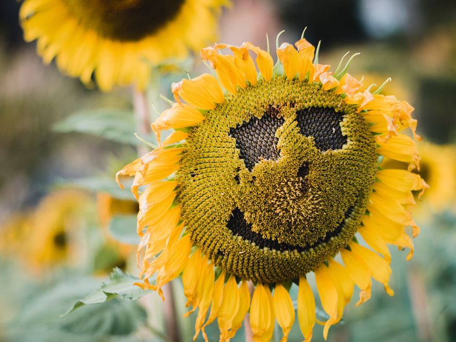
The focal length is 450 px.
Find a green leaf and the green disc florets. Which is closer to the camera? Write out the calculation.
Green leaf: pixel (104, 125), depth ≈ 55.0 cm
Green disc florets: pixel (276, 178), depth ≈ 36.7 cm
Compare the depths: 36.7 < 55.0
Answer: green disc florets
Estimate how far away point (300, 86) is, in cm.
38.3
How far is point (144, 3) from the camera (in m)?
0.563
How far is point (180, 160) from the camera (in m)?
0.392
